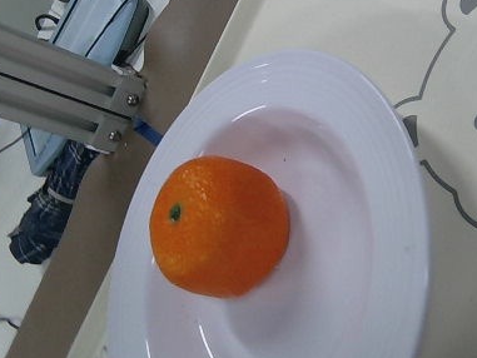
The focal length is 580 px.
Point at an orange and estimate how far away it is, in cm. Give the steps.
Location: (219, 214)
Opposite edges: (151, 213), (287, 240)
Apparent size = sqrt((287 - 151)^2 + (240 - 213)^2) = 139 px
Physical size ≈ 6.4 cm
Distance = focal length * physical size / apparent size = 580 * 6.4 / 139 = 26.7 cm
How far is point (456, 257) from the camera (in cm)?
23.4
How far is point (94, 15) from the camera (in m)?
0.839
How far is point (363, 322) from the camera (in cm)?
20.5
